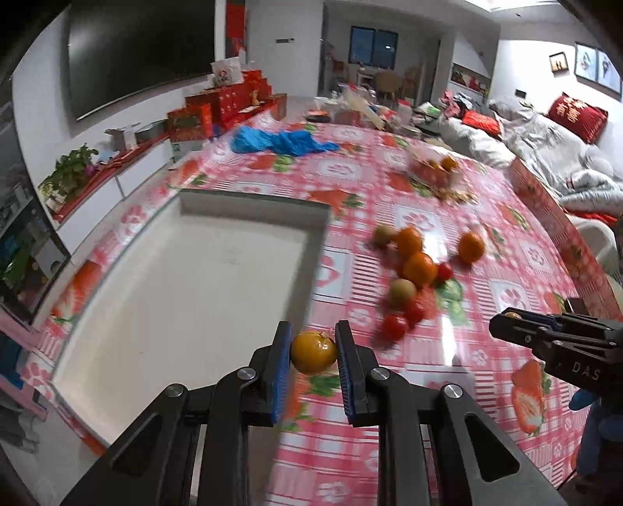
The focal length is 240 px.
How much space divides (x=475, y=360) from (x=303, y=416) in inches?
6.46

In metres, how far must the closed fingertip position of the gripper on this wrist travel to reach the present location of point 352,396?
0.060

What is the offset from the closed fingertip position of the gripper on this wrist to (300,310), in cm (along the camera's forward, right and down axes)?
(7.7, -1.1, 0.4)

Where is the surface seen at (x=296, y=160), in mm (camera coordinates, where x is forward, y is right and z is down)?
(426, -32, -202)

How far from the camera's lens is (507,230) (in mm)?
331

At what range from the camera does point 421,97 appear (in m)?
3.820

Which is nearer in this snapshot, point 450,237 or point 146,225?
point 146,225

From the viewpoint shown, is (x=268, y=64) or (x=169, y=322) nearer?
(x=169, y=322)

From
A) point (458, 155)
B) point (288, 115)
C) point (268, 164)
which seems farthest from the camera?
point (288, 115)

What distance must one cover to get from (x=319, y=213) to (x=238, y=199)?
0.333 feet

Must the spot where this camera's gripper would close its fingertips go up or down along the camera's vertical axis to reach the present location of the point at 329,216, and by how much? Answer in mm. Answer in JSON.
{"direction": "up", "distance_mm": 87}

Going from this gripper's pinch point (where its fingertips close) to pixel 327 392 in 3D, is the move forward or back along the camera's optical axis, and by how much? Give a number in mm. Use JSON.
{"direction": "forward", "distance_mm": 33}

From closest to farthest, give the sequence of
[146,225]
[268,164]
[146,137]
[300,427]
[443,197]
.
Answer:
[300,427], [146,225], [443,197], [268,164], [146,137]

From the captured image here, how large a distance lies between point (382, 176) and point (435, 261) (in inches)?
8.38

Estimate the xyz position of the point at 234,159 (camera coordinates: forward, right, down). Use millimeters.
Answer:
(419, -155, -209)

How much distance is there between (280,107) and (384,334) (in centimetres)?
289.9

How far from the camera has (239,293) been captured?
21.5cm

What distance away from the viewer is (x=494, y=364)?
173 mm

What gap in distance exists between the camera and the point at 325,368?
11.0 cm

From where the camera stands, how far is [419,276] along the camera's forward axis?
220 mm

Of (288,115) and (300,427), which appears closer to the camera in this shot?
(300,427)

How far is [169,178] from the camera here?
0.297m

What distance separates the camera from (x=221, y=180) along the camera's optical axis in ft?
1.199

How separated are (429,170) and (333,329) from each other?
0.336 metres

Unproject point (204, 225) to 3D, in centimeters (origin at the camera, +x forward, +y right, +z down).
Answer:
(27.9, -13.8, -5.2)

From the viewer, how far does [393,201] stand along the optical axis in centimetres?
34.6

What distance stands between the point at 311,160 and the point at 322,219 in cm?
21.8
